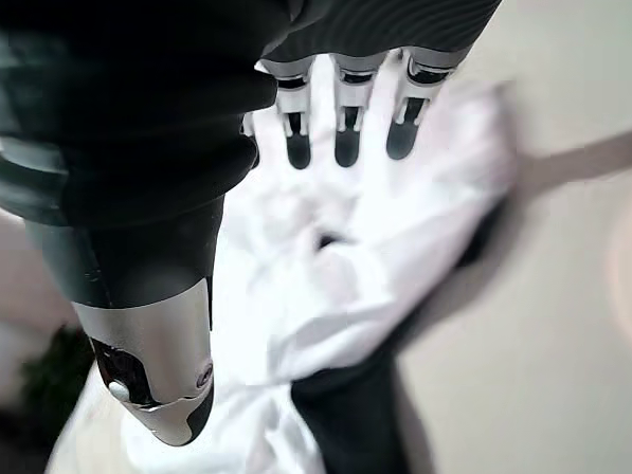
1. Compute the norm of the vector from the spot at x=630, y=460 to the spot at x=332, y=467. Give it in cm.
13.5
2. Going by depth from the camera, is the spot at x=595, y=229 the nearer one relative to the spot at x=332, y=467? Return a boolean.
True
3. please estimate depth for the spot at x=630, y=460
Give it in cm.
13.4
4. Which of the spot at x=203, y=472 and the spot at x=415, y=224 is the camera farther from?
spot at x=203, y=472
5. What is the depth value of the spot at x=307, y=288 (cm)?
21.9
